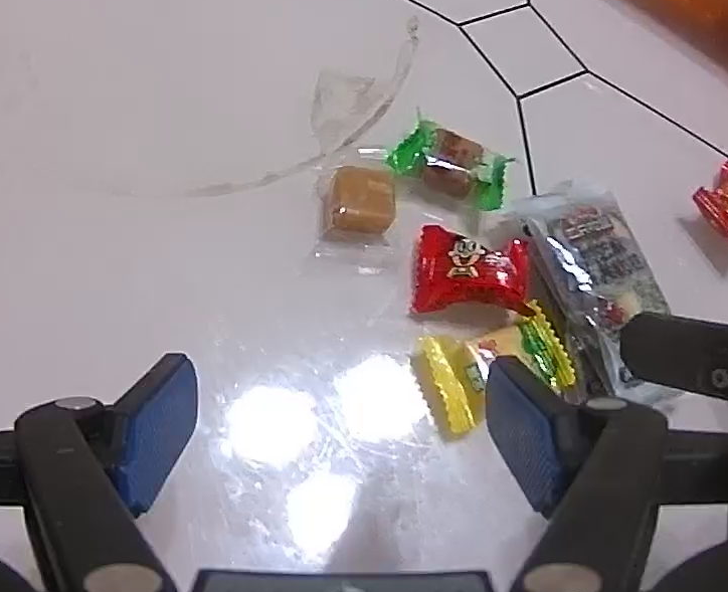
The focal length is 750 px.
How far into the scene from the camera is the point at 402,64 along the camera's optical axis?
0.991ft

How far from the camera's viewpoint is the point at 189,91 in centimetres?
27.5

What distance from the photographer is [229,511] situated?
21.7cm

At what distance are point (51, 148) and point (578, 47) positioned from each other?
0.238 metres

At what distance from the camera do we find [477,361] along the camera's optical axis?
9.53 inches

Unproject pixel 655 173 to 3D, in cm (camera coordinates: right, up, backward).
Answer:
(12.7, 5.0, -30.7)

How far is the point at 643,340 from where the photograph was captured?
202mm

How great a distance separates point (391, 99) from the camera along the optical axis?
29.3 centimetres

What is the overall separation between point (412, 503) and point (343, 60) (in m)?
0.176

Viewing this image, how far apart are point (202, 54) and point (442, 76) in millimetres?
100

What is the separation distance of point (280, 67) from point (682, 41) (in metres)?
0.214

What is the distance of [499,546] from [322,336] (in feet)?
0.295

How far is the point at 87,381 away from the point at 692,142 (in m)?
0.274

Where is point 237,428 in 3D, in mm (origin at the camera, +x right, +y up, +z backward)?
(-38, -41, -228)

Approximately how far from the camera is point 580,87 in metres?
0.318

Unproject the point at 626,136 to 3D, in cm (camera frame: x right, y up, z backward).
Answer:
(11.7, 6.8, -31.2)

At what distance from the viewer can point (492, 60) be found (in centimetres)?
31.3

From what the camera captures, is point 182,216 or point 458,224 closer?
point 182,216

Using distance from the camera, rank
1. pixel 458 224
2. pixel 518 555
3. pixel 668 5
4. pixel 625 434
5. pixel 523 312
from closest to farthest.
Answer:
pixel 625 434, pixel 518 555, pixel 523 312, pixel 458 224, pixel 668 5

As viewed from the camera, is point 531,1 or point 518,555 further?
point 531,1

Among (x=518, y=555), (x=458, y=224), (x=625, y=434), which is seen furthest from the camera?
(x=458, y=224)

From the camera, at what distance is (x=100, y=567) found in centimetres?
6.6

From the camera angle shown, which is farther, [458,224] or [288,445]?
[458,224]
